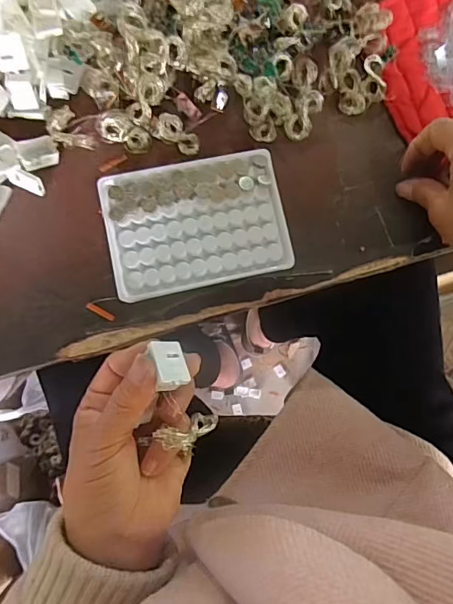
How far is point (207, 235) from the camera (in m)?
0.342
